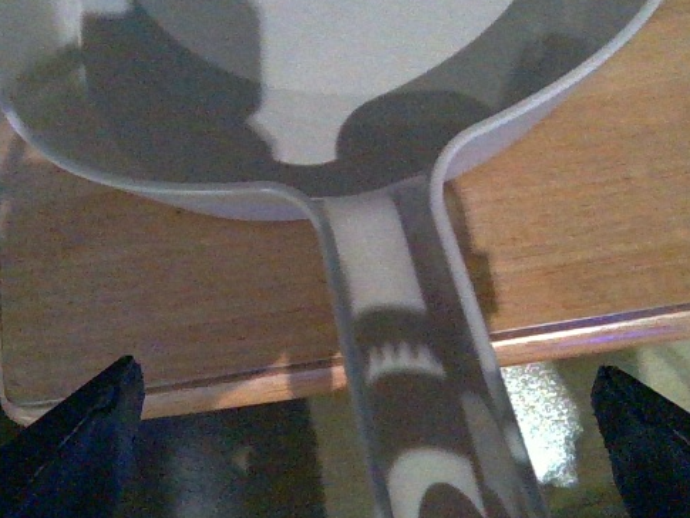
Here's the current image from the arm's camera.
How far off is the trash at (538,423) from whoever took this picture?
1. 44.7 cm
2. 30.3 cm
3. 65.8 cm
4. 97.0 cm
3
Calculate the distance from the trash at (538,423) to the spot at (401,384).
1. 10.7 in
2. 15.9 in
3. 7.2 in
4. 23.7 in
4
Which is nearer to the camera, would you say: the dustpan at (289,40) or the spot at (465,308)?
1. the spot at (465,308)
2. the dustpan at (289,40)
1
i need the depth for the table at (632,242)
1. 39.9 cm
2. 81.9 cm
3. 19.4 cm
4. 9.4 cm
3
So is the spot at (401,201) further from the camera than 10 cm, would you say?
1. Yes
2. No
1
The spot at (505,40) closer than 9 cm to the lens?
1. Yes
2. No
2
